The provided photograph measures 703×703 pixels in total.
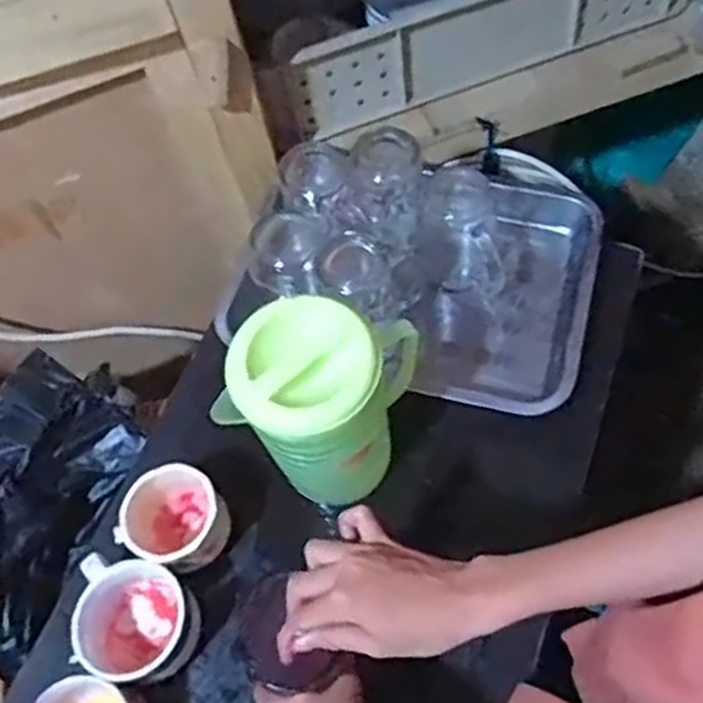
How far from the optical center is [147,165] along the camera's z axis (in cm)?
85.7

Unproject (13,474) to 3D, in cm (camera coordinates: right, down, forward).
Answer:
(-31.2, 11.2, 75.4)

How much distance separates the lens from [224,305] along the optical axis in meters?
0.749

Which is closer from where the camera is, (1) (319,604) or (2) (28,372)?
(1) (319,604)

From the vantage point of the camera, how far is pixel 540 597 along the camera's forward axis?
0.485 meters

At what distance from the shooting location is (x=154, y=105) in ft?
2.583

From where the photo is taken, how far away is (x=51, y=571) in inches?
31.84

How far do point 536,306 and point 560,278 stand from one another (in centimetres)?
3.9

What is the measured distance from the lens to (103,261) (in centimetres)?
95.5

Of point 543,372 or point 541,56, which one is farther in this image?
point 541,56

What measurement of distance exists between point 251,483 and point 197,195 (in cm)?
35.0

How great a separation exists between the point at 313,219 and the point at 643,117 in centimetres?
119.8

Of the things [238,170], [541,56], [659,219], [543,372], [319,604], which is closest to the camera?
[319,604]

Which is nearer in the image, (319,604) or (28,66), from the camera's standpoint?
(319,604)

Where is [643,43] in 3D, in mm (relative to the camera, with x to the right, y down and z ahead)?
(385, -406, 998)

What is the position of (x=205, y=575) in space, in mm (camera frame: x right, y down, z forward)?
(-125, 191, 699)

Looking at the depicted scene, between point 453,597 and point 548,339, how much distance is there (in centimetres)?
35.6

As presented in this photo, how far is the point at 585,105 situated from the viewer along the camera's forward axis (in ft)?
3.367

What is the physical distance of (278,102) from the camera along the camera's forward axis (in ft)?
2.889

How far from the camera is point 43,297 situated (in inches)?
37.79

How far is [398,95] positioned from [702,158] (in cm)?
86.2

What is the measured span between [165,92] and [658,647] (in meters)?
0.648

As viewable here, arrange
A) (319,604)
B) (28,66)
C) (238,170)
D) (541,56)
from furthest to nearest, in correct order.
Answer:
(541,56) > (238,170) > (28,66) > (319,604)
